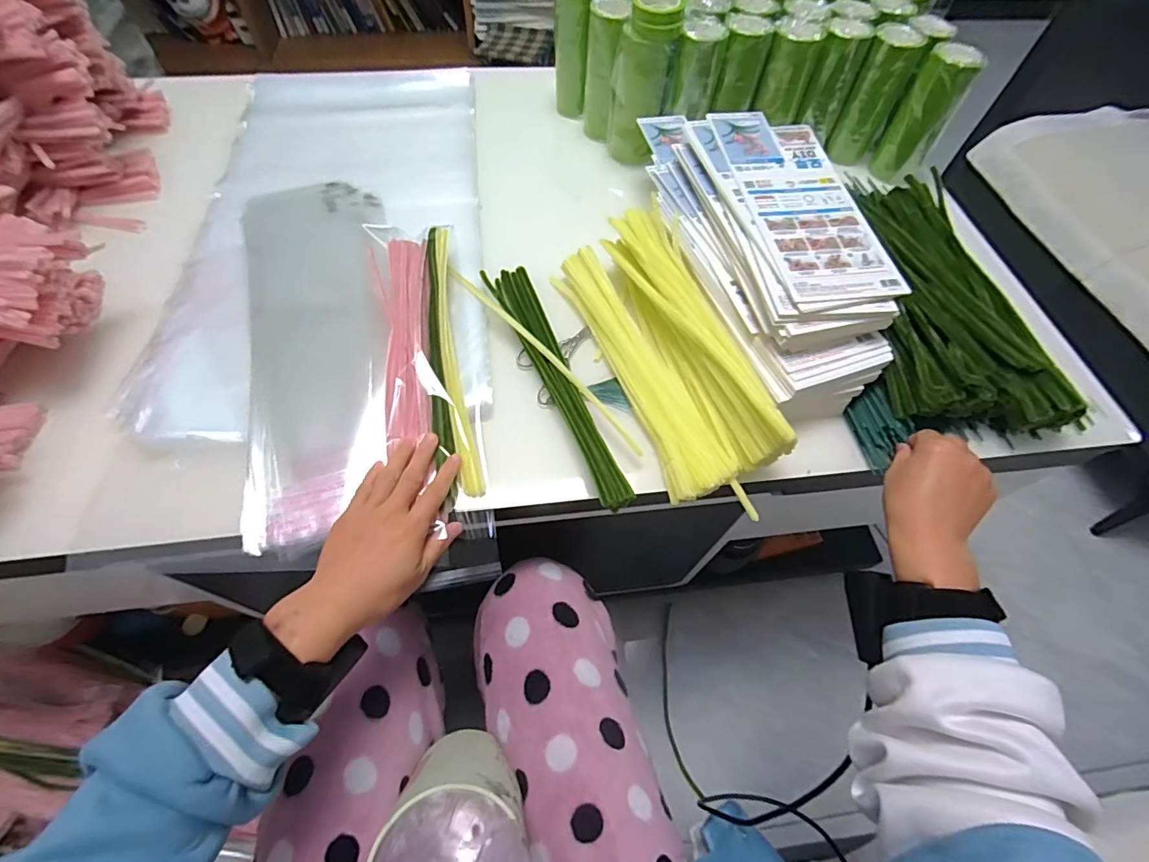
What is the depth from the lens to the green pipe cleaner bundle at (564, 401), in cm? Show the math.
Opposite edges: (500, 270), (627, 505)
Real size across the view ≈ 26.2 cm
Size in pixels = √((627 − 500)² + (505 − 270)²) = 267 px
Focal length ≈ 510 px
Distance from the camera = focal length × real size / size in pixels = 510 × 26.2 / 267 = 50.0 cm
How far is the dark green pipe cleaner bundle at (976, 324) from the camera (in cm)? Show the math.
Opposite edges: (851, 180), (1018, 434)
Real size across the view ≈ 32.1 cm
Size in pixels = √((1018 − 851)² + (434 − 180)²) = 304 px
Distance from the camera = focal length × real size / size in pixels = 510 × 32.1 / 304 = 53.9 cm
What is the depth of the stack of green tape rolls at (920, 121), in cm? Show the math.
Opposite edges: (968, 44), (879, 179)
Real size across the view ≈ 20.9 cm
Size in pixels = √((968 − 879)² + (179 − 44)²) = 162 px
Distance from the camera = focal length × real size / size in pixels = 510 × 20.9 / 162 = 65.8 cm
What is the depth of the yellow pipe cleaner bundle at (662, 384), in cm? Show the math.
Opposite edges: (587, 246), (758, 520)
Real size across the view ≈ 31.5 cm
Size in pixels = √((758 − 587)² + (520 − 246)²) = 323 px
Distance from the camera = focal length × real size / size in pixels = 510 × 31.5 / 323 = 49.7 cm
